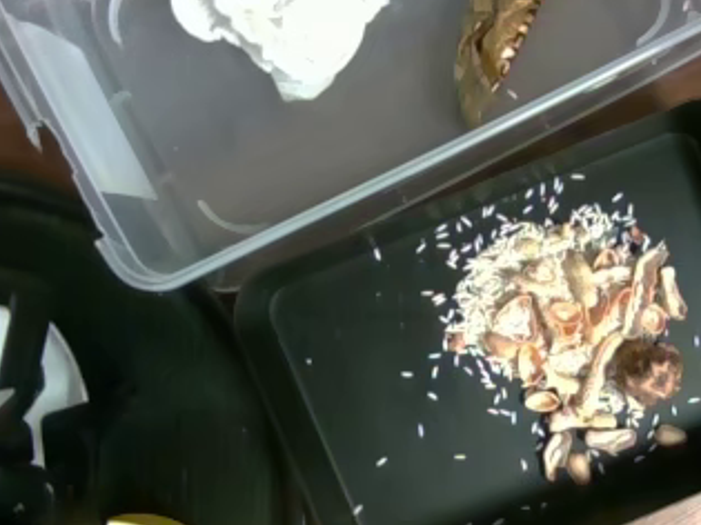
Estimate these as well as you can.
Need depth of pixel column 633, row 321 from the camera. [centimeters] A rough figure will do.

Approximately 37 centimeters.

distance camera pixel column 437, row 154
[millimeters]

Approximately 286 millimeters.

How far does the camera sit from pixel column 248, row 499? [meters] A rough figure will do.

Approximately 0.39 meters.

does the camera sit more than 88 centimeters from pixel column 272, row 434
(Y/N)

N.

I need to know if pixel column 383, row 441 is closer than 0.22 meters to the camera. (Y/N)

N.

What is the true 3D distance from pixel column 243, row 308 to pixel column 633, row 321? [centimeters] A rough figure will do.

Approximately 20 centimeters.

